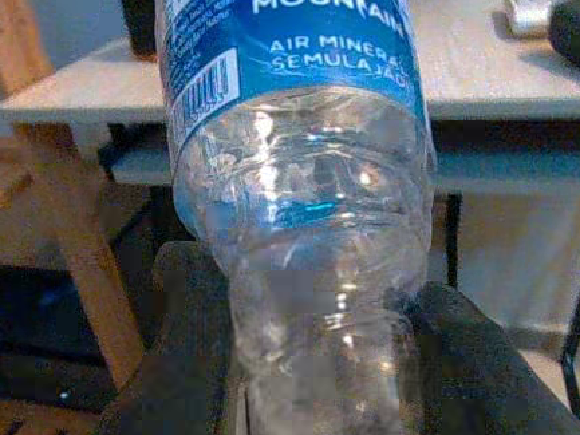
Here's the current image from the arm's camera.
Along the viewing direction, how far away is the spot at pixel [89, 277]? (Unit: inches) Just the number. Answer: 21.9
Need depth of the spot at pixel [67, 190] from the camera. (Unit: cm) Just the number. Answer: 51.3
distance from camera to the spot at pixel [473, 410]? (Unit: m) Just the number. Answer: 0.064
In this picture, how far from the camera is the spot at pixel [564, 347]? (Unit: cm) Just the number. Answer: 85.1
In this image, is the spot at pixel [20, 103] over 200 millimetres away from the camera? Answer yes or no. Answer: yes
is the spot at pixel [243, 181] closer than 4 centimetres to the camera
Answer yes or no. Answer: no
